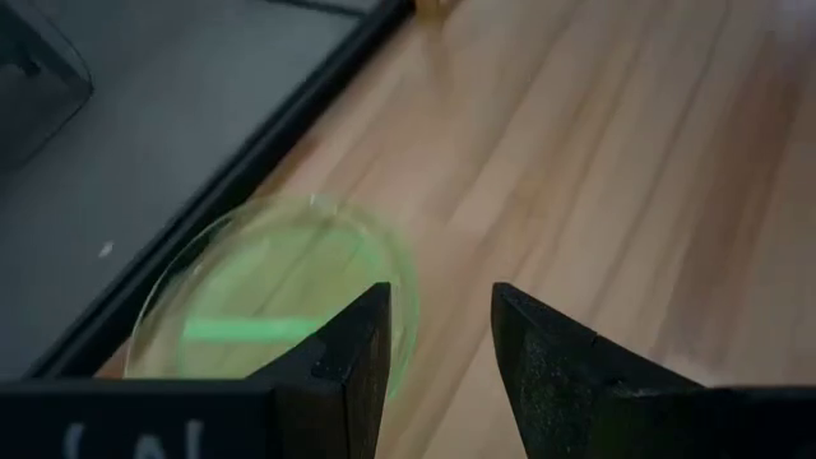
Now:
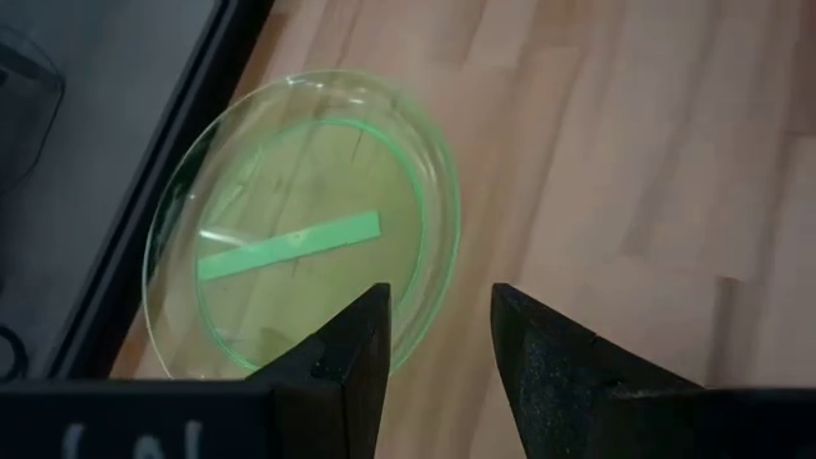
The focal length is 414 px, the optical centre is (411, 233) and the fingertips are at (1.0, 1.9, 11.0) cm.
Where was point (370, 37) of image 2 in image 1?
[380, 181]
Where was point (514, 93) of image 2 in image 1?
[480, 256]
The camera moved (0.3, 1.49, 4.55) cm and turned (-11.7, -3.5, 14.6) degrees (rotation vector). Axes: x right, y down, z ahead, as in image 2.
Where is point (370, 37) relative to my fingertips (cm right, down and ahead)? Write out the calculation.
Match in image 1: (380, 181)
Lens distortion: small
Corrected for the turn = (380, 181) rotated by (11.7, 3.5, -14.6) degrees = (381, 100)
Disparity in y = 100 − 37 = 63 px
Pixels from centre = 100 − 233 = -133 px
Depth = (focal length × move down − pixels from centre × move ahead) ÷ disparity = (414 × 1.49 − (-133) × 4.55) ÷ 63 = (616.86 − (-605.15)) ÷ 63 = 1222.01 ÷ 63 = 19.4 cm
Right of the camera = (x − centre x) × depth ÷ focal length = (370 − 411) × 19.4 ÷ 414 = -1.9 cm
Down from the camera = (y − centre y) × depth ÷ focal length = (37 − 233) × 19.4 ÷ 414 = -9.2 cm
Offset = (right, down, depth) − fingertips = (-1.9, -9.2, 19.4) − (1.0, 1.9, 11.0) = (-2.9, -11.1, 8.4) cm
Between the fingers? no
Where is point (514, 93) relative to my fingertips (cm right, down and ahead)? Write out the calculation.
Match in image 1: (480, 256)
Lens distortion: small
Corrected for the turn = (480, 256) rotated by (11.7, 3.5, -14.6) degrees = (500, 150)
Disparity in y = 150 − 93 = 57 px
Pixels from centre = 150 − 233 = -83 px
Depth = (focal length × move down − pixels from centre × move ahead) ÷ disparity = (414 × 1.49 − (-83) × 4.55) ÷ 57 = (616.86 − (-377.65)) ÷ 57 = 994.51 ÷ 57 = 17.4 cm
Right of the camera = (x − centre x) × depth ÷ focal length = (514 − 411) × 17.4 ÷ 414 = 4.3 cm
Down from the camera = (y − centre y) × depth ÷ focal length = (93 − 233) × 17.4 ÷ 414 = -5.9 cm
Offset = (right, down, depth) − fingertips = (4.3, -5.9, 17.4) − (1.0, 1.9, 11.0) = (3.3, -7.8, 6.4) cm
Between the fingers? no
